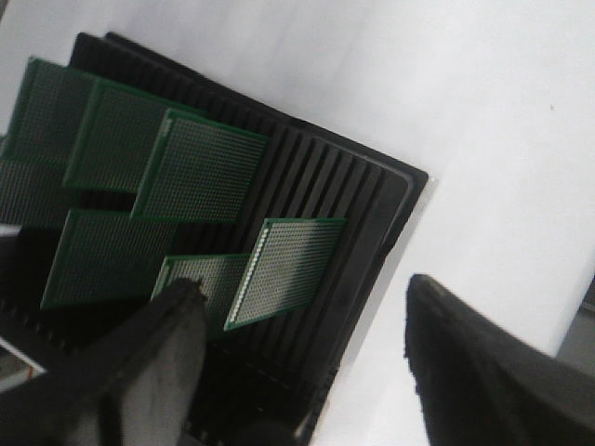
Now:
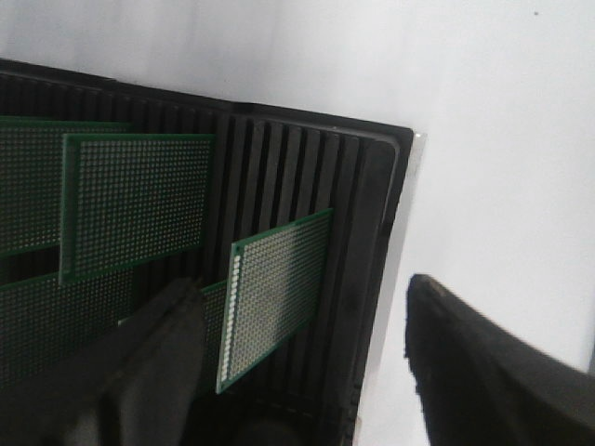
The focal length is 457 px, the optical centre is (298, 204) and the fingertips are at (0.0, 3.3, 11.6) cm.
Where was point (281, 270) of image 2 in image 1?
[295, 253]
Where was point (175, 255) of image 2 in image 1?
[213, 224]
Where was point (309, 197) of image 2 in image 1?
[330, 206]
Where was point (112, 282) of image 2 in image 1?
[162, 230]
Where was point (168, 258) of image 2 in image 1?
[207, 225]
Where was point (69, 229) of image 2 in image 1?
[149, 178]
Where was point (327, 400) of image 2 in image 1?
[305, 376]
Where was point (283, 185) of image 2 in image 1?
[312, 191]
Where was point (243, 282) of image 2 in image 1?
[264, 251]
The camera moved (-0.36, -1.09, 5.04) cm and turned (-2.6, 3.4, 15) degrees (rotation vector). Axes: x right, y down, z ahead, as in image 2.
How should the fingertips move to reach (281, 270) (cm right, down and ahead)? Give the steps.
Match in image 1: (295, 253)
Lens distortion: small
Corrected for the turn = (295, 253) rotated by (2.6, -3.4, -15) degrees = (278, 235)
Shift in y = 235 - 270 = -35 px
Pixels from centre = 235 - 204 = 31 px
Depth = (focal length · move down - pixels from centre · move ahead) / shift = (457 · (-1.09) - 31 · 5.04) / (-35) = (-498.13 - 156.24) / (-35) = -654.37 / (-35) = 18.7 cm
Right of the camera = (x - centre x) · depth / focal length = (281 - 298) · 18.7 / 457 = -0.7 cm
Down from the camera = (y - centre y) · depth / focal length = (270 - 204) · 18.7 / 457 = 2.7 cm
Offset = (right, down, depth) - fingertips = (-0.7, 2.7, 18.7) - (0.0, 3.3, 11.6) = (-0.7, -0.6, 7.1) cm
Between the fingers? no
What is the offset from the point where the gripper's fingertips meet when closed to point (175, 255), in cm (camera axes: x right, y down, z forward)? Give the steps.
Match in image 1: (213, 224)
Lens distortion: small
Corrected for the turn = (213, 224) rotated by (2.6, -3.4, -15) degrees = (191, 229)
Shift in y = 229 - 255 = -26 px
Pixels from centre = 229 - 204 = 25 px
Depth = (focal length · move down - pixels from centre · move ahead) / shift = (457 · (-1.09) - 25 · 5.04) / (-26) = (-498.13 - 126) / (-26) = -624.13 / (-26) = 24.0 cm
Right of the camera = (x - centre x) · depth / focal length = (175 - 298) · 24.0 / 457 = -6.5 cm
Down from the camera = (y - centre y) · depth / focal length = (255 - 204) · 24.0 / 457 = 2.7 cm
Offset = (right, down, depth) - fingertips = (-6.5, 2.7, 24.0) - (0.0, 3.3, 11.6) = (-6.5, -0.6, 12.4) cm
Between the fingers? no
